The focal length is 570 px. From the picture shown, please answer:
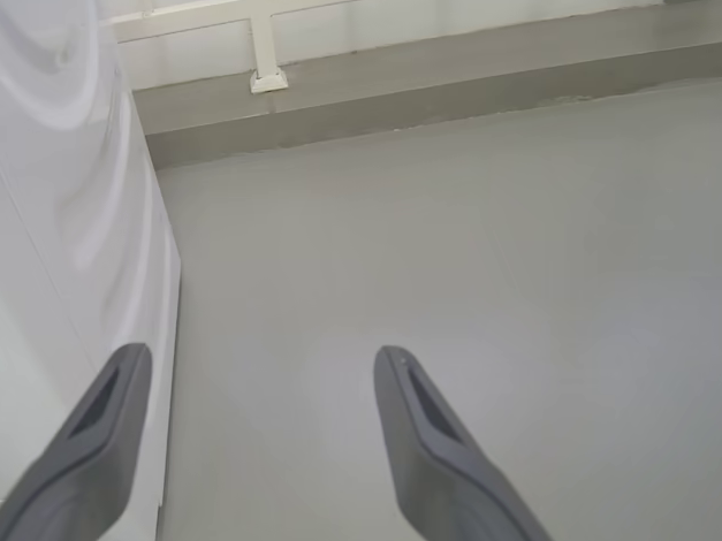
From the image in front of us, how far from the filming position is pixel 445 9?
123.3 cm

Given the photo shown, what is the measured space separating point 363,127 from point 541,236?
16.45 inches

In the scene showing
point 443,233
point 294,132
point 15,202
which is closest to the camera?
point 15,202

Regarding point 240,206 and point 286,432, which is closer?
point 286,432

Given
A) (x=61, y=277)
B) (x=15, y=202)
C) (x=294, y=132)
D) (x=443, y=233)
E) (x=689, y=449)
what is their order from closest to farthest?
1. (x=15, y=202)
2. (x=61, y=277)
3. (x=689, y=449)
4. (x=443, y=233)
5. (x=294, y=132)

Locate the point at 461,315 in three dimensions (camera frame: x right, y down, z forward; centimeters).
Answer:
(11.8, 5.8, 73.8)

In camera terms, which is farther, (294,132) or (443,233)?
(294,132)

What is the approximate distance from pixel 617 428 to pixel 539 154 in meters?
0.542

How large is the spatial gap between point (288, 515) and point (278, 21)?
0.965m

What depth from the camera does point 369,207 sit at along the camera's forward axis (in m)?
0.940

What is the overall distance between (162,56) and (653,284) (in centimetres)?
93.8

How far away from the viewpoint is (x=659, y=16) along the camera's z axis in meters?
1.284

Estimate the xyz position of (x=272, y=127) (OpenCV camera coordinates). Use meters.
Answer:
(-0.169, -0.266, 1.073)

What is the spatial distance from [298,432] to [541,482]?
0.781ft

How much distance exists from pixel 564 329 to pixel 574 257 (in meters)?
0.138

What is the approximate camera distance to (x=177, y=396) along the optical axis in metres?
0.645

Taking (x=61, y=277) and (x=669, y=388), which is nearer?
(x=61, y=277)

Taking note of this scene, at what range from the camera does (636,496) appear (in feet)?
1.794

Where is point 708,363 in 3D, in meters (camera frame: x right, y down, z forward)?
(0.359, 0.100, 0.669)

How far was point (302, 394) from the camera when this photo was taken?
2.107 ft

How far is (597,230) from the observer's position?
0.860 meters

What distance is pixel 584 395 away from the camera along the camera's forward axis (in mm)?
639

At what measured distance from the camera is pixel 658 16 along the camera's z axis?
4.217 feet
